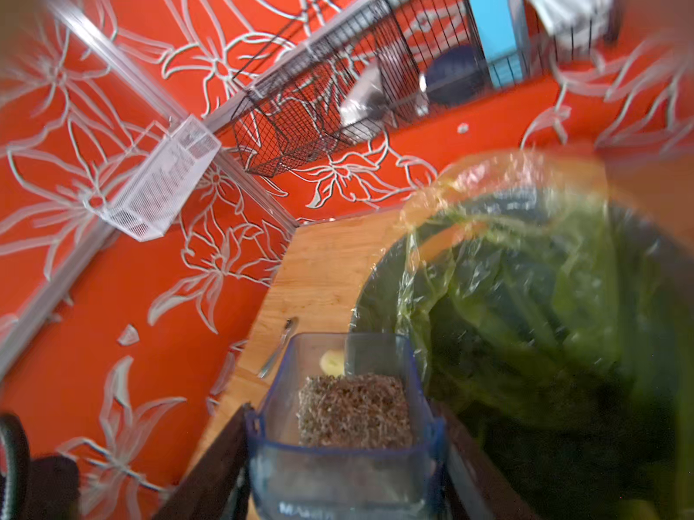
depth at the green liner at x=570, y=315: 27.3 centimetres
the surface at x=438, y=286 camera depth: 29.2 centimetres
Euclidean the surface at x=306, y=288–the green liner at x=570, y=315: 63.1 centimetres
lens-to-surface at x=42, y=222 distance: 54.9 centimetres
